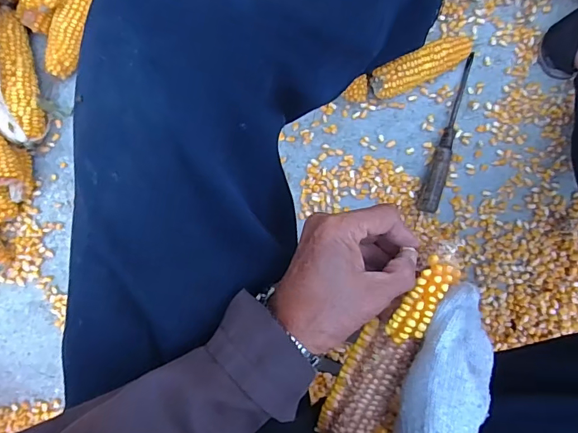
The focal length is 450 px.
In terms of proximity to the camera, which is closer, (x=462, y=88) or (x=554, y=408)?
(x=554, y=408)

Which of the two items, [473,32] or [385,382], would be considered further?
[473,32]

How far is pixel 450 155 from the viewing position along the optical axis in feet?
1.931

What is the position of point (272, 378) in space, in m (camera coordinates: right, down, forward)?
(-0.009, 0.094, 0.260)

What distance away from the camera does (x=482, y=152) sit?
0.603 meters

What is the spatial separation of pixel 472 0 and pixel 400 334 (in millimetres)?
513

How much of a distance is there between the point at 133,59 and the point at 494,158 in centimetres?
51.0

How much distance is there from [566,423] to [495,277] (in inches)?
12.00

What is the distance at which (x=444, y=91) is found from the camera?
61.4cm

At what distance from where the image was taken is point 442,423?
0.267 m

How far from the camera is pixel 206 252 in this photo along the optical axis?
0.932 ft

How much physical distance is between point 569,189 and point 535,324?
18.7 centimetres

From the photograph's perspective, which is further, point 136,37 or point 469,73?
point 469,73

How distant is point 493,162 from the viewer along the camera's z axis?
604 mm

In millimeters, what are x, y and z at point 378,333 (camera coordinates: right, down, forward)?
(64, 84, 316)

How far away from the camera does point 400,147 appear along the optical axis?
0.620 metres

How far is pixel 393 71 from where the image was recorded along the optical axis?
58.9 centimetres

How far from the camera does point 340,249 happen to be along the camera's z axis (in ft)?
0.883

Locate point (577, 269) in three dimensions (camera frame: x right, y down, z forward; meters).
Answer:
(0.383, 0.070, 0.579)

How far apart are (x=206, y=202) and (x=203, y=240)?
24 mm

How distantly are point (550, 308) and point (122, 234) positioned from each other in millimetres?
558

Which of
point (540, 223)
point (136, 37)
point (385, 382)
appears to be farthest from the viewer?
point (540, 223)

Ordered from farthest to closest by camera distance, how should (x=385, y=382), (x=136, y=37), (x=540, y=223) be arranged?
(x=540, y=223), (x=385, y=382), (x=136, y=37)
